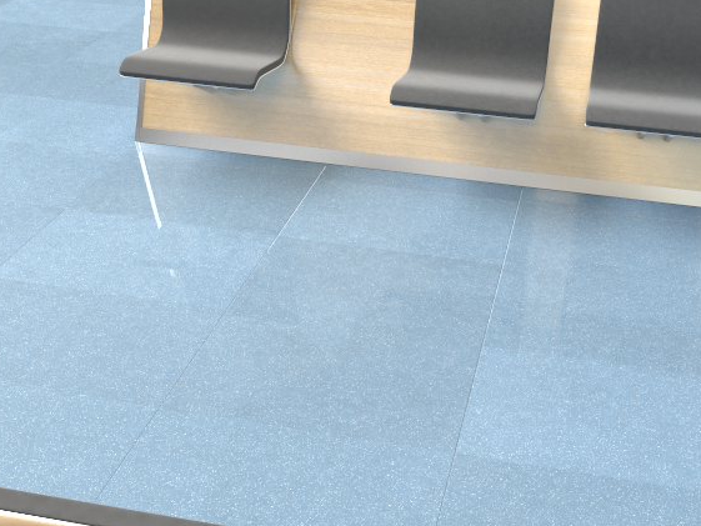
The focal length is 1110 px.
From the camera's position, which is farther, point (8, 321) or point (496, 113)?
point (496, 113)

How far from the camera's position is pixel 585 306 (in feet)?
10.7

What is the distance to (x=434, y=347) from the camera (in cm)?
304

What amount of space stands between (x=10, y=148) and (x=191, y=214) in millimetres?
925

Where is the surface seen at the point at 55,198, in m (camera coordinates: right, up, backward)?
(-1.01, 0.22, -3.85)

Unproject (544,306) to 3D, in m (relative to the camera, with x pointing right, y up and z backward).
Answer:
(0.57, -0.13, -3.25)

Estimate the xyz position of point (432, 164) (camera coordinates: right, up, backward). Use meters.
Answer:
(0.31, 0.37, -4.08)

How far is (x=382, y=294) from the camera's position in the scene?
3296 mm

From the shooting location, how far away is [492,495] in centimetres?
249

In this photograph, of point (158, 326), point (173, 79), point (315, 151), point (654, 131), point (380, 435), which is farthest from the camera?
point (315, 151)

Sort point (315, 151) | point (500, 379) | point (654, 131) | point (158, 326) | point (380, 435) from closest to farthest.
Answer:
point (380, 435)
point (500, 379)
point (158, 326)
point (654, 131)
point (315, 151)

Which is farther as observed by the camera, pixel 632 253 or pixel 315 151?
pixel 315 151

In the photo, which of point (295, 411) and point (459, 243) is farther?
point (459, 243)

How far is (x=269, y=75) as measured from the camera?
4176 millimetres

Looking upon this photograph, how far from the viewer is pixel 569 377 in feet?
9.57

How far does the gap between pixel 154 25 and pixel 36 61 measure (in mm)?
1145

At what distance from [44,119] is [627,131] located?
90.7 inches

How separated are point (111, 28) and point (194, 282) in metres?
2.76

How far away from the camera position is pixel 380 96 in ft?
13.4

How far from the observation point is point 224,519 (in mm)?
2418

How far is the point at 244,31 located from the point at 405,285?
53.0 inches

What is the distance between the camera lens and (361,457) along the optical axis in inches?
103

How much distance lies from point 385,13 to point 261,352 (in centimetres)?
161
